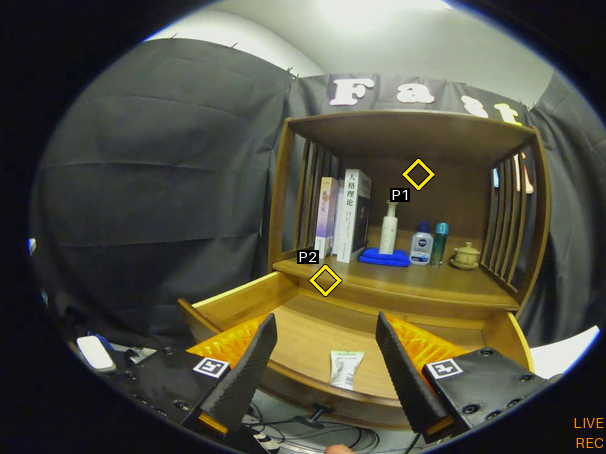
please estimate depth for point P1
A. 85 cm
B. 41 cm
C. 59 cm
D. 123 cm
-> C.
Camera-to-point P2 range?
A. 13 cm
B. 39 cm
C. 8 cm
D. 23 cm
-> B.
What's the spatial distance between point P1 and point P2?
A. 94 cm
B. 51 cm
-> B.
